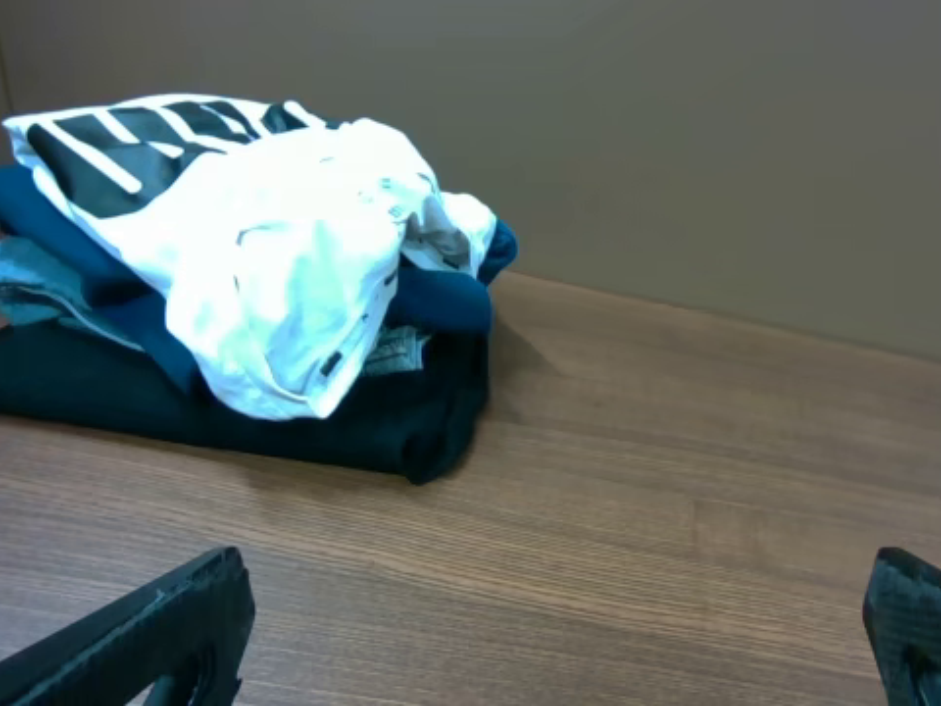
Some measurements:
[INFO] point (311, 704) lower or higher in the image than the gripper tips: lower
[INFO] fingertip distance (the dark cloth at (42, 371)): 364mm
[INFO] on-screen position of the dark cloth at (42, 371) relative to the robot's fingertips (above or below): above
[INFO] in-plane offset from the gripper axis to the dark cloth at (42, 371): left by 276mm, down by 82mm
